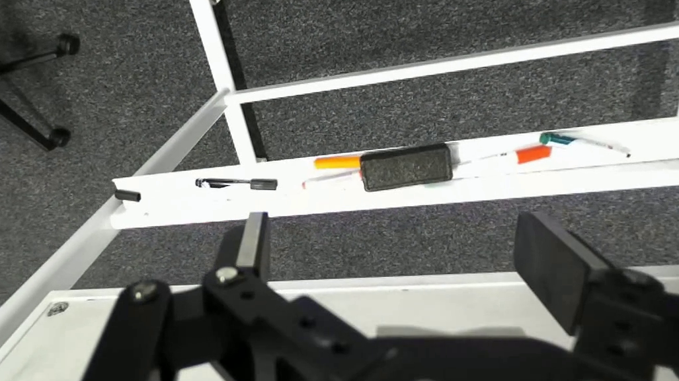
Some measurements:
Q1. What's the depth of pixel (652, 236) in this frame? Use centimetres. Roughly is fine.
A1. About 163 centimetres.

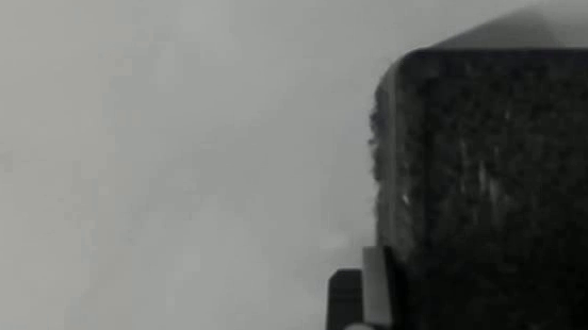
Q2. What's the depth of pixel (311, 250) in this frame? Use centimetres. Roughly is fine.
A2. About 17 centimetres.

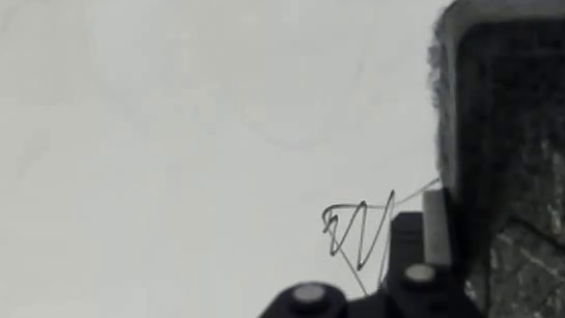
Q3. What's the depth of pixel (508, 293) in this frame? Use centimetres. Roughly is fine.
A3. About 15 centimetres.

